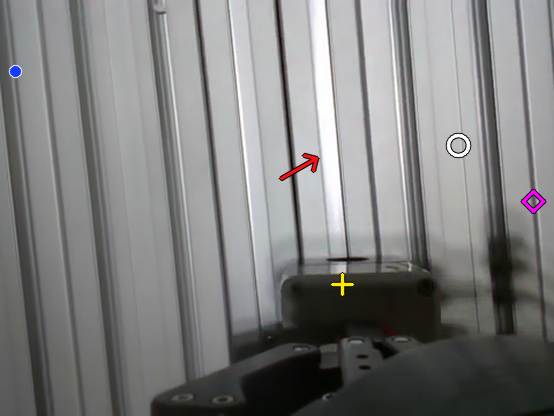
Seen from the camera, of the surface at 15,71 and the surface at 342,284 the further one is the surface at 15,71.
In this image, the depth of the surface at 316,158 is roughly 11.7 in.
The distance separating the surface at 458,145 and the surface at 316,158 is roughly 3.2 in.
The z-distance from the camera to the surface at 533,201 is 11.7 in.
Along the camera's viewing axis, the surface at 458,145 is 11.6 in out.
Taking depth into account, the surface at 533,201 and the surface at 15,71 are 11.9 in apart.
